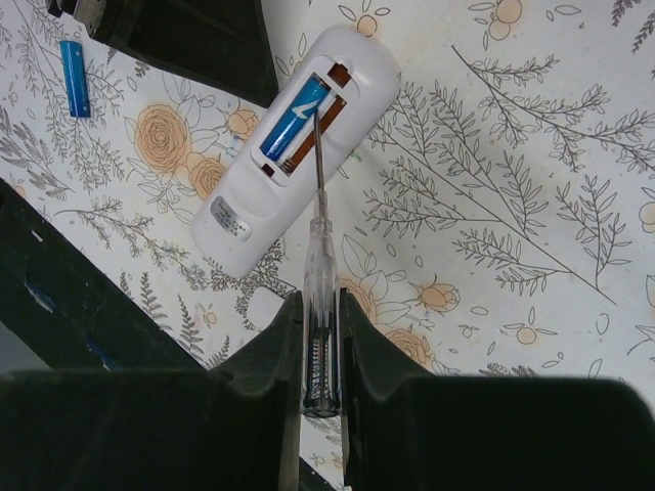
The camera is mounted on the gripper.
**camera to the spot at (514, 124) distance pls
(a) 0.18 metres
(b) 0.39 metres
(c) 0.08 metres**
(a) 0.18 metres

**Report the depth value at the spot at (617, 323).
(a) 0.19 metres
(b) 0.05 metres
(c) 0.08 metres
(d) 0.12 metres**
(a) 0.19 metres

**Tell me the distance between the camera and the spot at (472, 222).
(a) 0.10 metres
(b) 0.19 metres
(c) 0.39 metres**
(b) 0.19 metres

**Check: the spot at (332, 405) nearer than 0.078 metres to camera?
(a) No
(b) Yes**
(a) No

